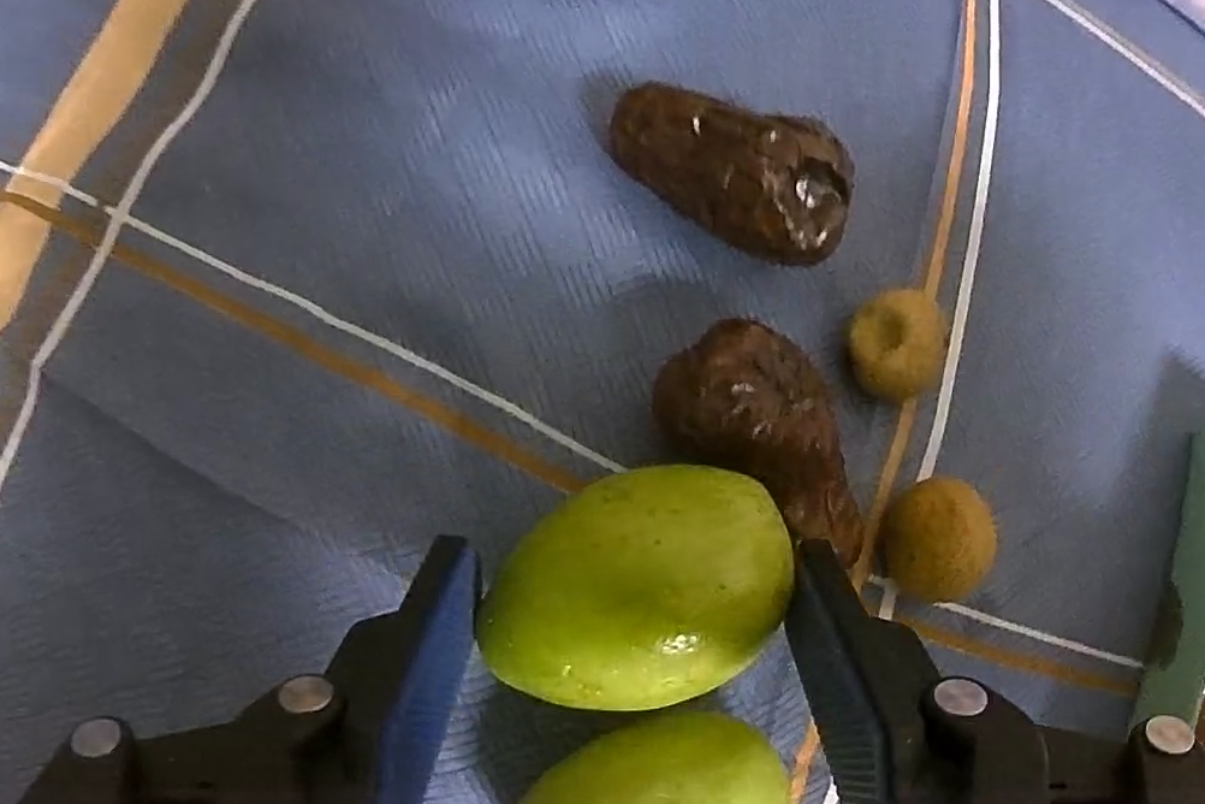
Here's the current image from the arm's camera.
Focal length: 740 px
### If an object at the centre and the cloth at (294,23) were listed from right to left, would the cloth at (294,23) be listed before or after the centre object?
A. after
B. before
A. after

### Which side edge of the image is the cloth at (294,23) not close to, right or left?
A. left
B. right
B. right

